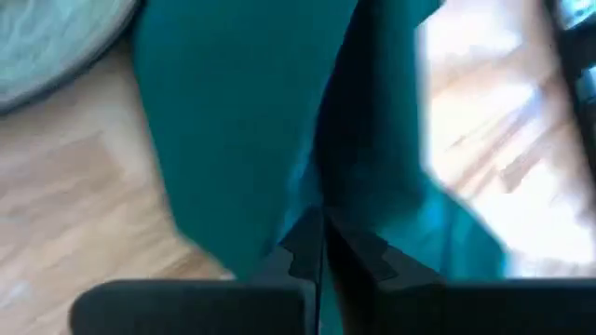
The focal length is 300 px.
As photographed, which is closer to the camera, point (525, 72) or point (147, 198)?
point (147, 198)

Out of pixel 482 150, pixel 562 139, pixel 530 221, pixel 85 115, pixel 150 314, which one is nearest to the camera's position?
pixel 150 314

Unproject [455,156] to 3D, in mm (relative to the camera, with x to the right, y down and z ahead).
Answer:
(139, -12, 268)

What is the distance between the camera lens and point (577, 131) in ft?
1.377

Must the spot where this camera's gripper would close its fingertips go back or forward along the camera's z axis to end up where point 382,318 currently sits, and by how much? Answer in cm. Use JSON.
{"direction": "back", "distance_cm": 5.4}

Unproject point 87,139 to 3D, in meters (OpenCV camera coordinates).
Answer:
(-0.091, -0.013, 0.127)

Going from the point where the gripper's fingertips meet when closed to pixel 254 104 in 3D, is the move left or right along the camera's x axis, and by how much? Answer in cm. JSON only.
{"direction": "left", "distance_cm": 2.6}

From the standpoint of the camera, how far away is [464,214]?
261 mm

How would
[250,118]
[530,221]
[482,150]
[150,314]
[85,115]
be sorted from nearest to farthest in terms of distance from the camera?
1. [150,314]
2. [250,118]
3. [85,115]
4. [482,150]
5. [530,221]

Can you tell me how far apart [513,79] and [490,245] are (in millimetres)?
194

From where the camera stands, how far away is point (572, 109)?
1.354 feet

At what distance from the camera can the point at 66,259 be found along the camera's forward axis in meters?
0.120

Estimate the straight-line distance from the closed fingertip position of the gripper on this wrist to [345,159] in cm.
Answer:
4.3

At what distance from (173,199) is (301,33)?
3.67 inches

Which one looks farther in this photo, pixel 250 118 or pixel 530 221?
pixel 530 221

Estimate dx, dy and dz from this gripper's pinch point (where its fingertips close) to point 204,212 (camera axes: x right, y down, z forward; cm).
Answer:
(-5.1, -0.1, 1.9)

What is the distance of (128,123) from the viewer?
13.6cm

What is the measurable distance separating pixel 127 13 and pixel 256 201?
8.9cm

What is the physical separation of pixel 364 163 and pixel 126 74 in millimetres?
116

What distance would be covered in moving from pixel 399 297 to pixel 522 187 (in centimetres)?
36.1

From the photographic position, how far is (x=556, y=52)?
0.394m

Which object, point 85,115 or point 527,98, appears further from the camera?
point 527,98

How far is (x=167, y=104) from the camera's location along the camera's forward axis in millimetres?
124

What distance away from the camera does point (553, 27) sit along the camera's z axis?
1.268ft

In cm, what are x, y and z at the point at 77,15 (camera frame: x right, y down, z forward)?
(-8.4, -5.9, 11.3)

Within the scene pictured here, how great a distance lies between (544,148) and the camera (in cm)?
36.4
